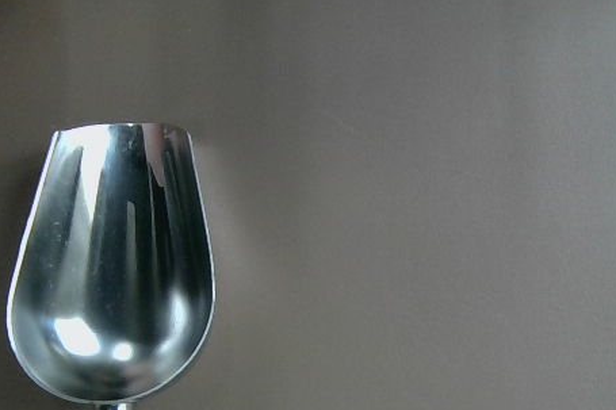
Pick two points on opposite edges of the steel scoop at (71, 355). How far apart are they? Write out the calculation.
Actual span ≈ 7.7 cm
Edge pixels: (9, 340), (172, 381)
Span in the image = √((172 - 9)² + (381 - 340)²) = 168 px
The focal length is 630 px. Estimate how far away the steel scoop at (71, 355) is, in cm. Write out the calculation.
Distance = focal length × actual span / span in the image = 630 × 7.7 / 168 = 28.9 cm
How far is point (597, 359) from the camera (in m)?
0.336
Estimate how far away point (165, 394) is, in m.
0.333
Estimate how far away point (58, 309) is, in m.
0.304
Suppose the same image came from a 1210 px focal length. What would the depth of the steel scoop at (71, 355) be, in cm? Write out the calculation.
Distance = focal length × actual span / span in the image = 1210 × 7.7 / 168 = 55.5 cm
